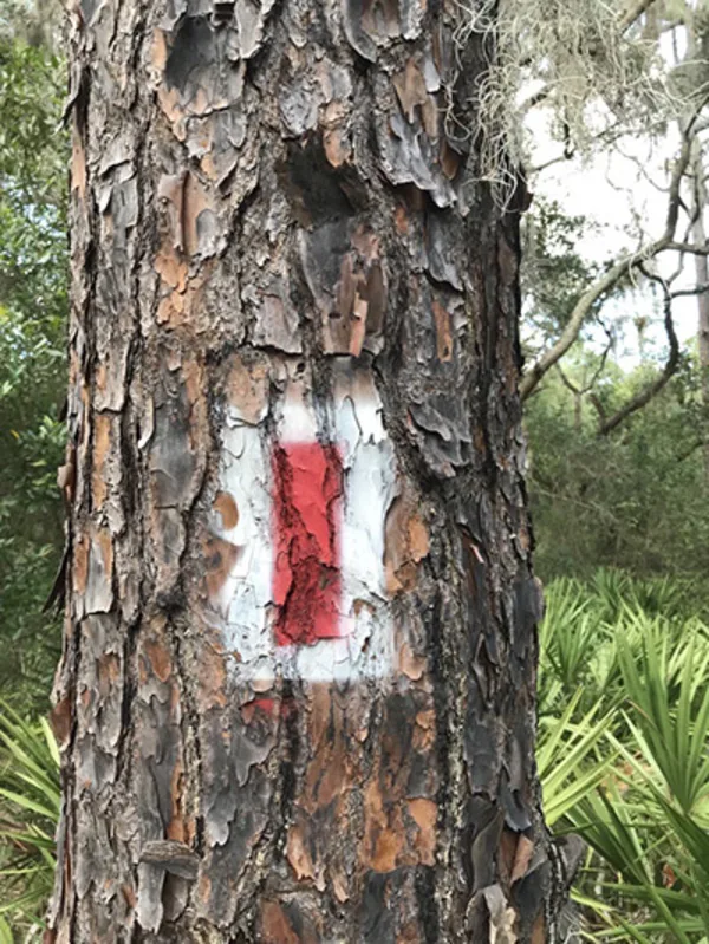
Prompt: What's the distance to the red blaze mark at pixel (x=307, y=541) from the camera position, in cm?
Response: 105.6

Prompt: What's the distance to the painted rectangle on bark at pixel (x=307, y=540) from the camera position, in cm?
Response: 105.6

Prompt: Depth estimate for the spot at (x=89, y=389), please. Answer in cm.
Response: 112.7

Prompt: How far is it from the red blaze mark at pixel (x=307, y=541) over to the peeling bark piece at pixel (x=171, y=857), in cm?
Response: 24.7

Prompt: What's the depth to the peeling bark piece at pixel (x=171, y=857), in cm?
Response: 105.4

Prompt: I need to know if the spot at (x=78, y=662) is closer than 200 cm to the camera. Reply YES or NO.
Response: YES

